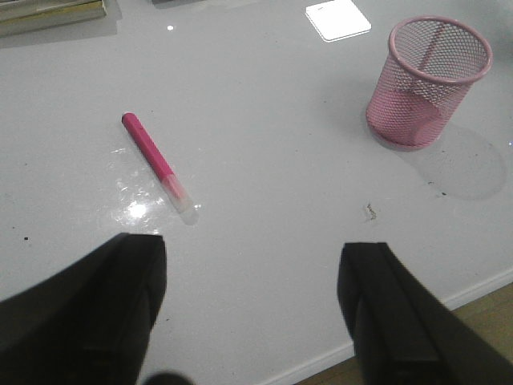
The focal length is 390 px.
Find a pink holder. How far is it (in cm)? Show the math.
Pixel: (437, 58)
Edges: (388, 54), (457, 106)
Size in pixels = sqrt((457 - 388)^2 + (106 - 54)^2) = 86 px
Actual size: about 8.0 cm
Distance from the camera = focal length * actual size / size in pixels = 390 * 8.0 / 86 = 36.3 cm
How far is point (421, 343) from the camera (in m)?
0.075
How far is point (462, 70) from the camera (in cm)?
37.6
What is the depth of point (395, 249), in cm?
35.2
